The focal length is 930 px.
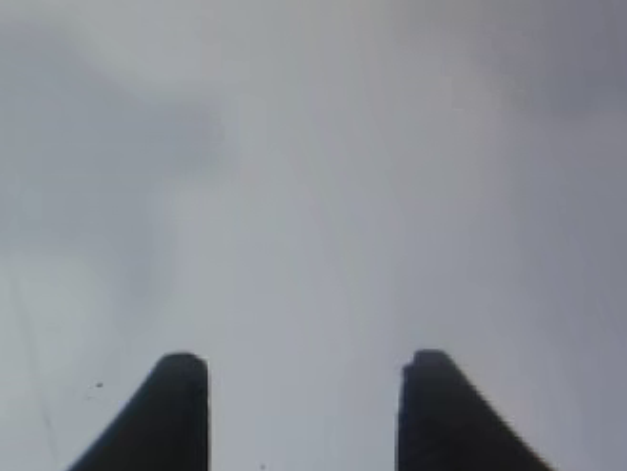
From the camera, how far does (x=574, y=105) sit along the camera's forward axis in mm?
279

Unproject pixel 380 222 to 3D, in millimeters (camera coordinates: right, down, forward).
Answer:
(19, -4, 275)

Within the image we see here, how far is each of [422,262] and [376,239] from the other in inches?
0.59

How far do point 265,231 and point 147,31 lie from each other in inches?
2.65

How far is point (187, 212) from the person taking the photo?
0.884 ft

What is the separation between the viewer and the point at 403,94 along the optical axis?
274 millimetres

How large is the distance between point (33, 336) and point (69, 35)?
8.7cm

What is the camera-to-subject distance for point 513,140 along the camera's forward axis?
0.277 m

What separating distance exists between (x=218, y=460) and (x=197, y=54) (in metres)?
0.117

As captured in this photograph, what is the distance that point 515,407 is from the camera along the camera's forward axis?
0.921ft

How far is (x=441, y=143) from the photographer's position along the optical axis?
276 mm

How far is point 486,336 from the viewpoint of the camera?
0.279 metres

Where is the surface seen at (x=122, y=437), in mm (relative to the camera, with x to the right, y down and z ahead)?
(-19, 20, 95)

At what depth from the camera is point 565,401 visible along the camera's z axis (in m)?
0.282

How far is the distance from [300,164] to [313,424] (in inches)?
2.96

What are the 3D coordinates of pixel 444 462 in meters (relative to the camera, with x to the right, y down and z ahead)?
(0.013, 0.022, 0.094)

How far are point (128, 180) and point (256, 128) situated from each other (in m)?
0.040

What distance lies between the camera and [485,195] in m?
0.277
